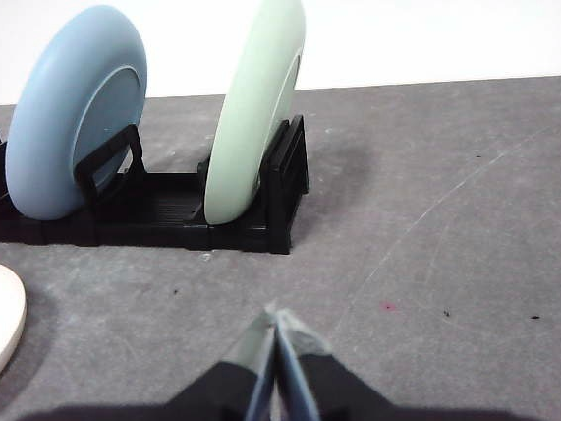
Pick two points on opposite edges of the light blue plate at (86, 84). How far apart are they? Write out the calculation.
True size ~ 18.0 cm
Edge pixels: (12, 201), (133, 26)
Size in the image = sqrt((133 - 12)**2 + (201 - 26)**2) = 213 px
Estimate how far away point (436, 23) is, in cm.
67.2
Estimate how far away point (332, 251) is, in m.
0.366
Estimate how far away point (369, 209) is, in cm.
41.4
